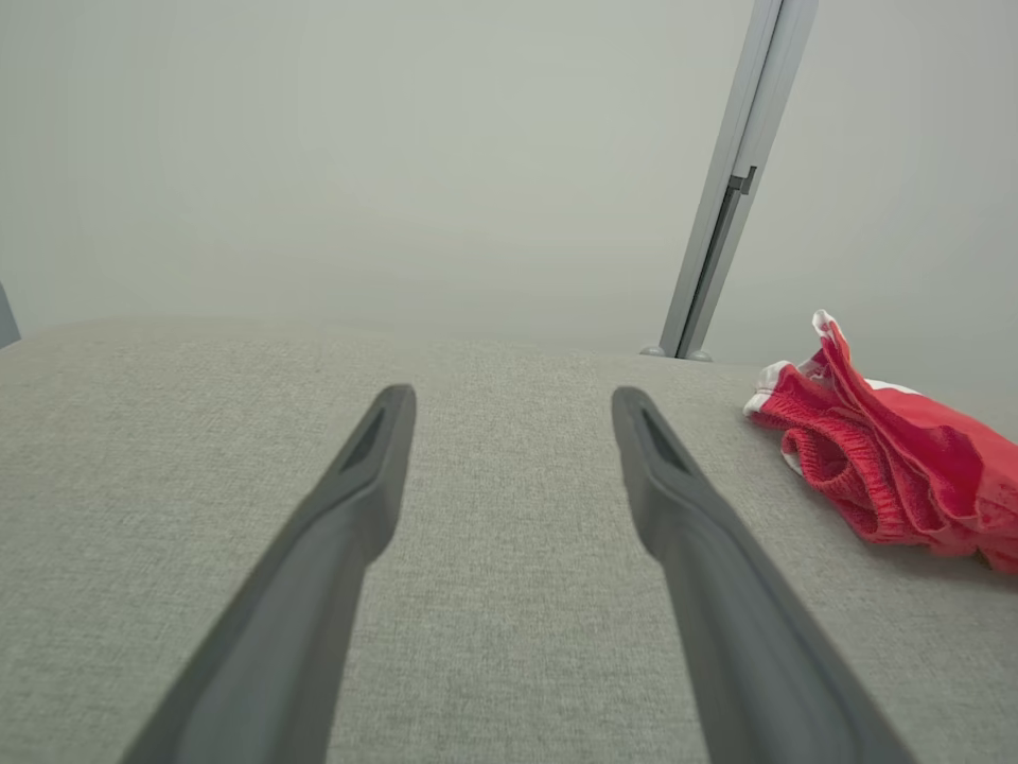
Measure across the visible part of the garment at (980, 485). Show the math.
True size: about 6.2 cm
Edges: (936, 552), (1010, 441)
Size in pixels = sqrt((1010 - 936)^2 + (552 - 441)^2) = 133 px
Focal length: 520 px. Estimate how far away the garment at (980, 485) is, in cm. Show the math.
Distance = focal length * true size / size in pixels = 520 * 6.2 / 133 = 24.2 cm
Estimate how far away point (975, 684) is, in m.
0.201
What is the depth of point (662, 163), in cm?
64.3
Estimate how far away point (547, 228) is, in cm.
67.9
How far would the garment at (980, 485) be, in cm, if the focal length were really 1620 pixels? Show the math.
Distance = focal length * true size / size in pixels = 1620 * 6.2 / 133 = 75.5 cm
